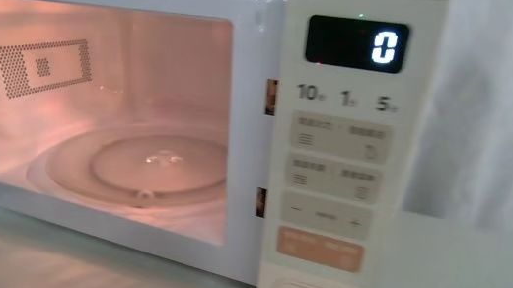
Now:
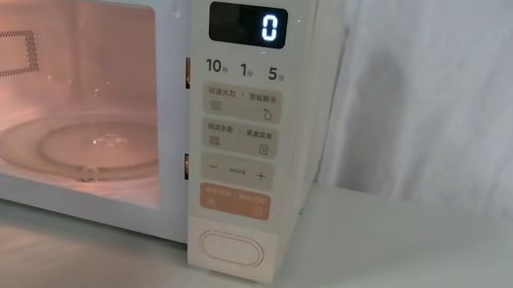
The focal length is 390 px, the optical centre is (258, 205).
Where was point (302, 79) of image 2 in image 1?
[419, 110]
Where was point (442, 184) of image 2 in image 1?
out of view
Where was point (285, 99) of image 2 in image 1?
[396, 134]
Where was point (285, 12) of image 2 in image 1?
[407, 28]
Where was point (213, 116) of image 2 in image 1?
[301, 151]
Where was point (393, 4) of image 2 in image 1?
[484, 6]
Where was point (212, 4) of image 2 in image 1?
[312, 18]
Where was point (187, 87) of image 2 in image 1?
[269, 113]
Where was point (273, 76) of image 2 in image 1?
[383, 107]
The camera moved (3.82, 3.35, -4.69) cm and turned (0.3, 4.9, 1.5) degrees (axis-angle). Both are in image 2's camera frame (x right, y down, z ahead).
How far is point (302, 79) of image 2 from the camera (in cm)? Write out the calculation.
In image 1: (419, 110)
Lens distortion: small
Without the rotation = (419, 110) rotated by (-0.3, -4.9, -1.5) degrees = (379, 111)
Parallax in x = 379 - 302 = 77 px
Pixels from centre = 379 - 258 = 121 px
Depth = (focal length * move right - pixels from centre * move ahead) / parallax = (390 * 3.82 - 121 * (-4.69)) / 77 = (1489.8 - (-567.49)) / 77 = 2057.29 / 77 = 26.7 cm
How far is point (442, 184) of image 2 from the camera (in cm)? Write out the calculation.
In image 1: out of view, so can't triangulate
Depth: about 60.8 cm
